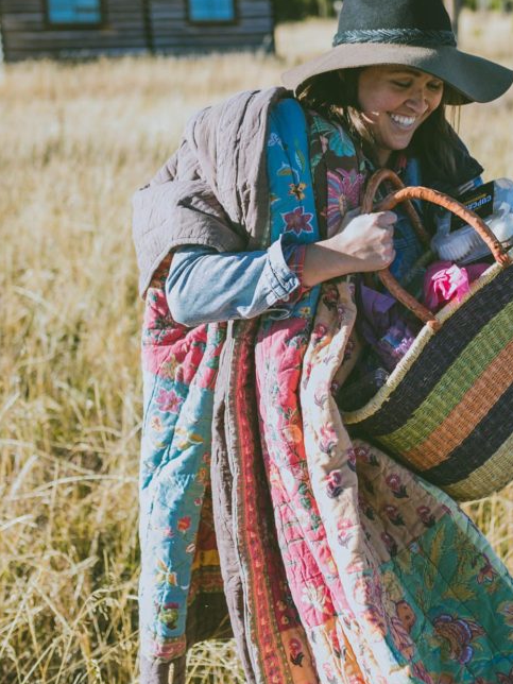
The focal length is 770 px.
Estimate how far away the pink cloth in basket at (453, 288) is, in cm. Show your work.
Opposite edges: (426, 270), (486, 270)
True span ≈ 10.9 cm
Span in pixels = 486 − 426 = 60 px
Distance = focal length × true span ÷ span in pixels = 770 × 10.9 ÷ 60 = 139.9 cm
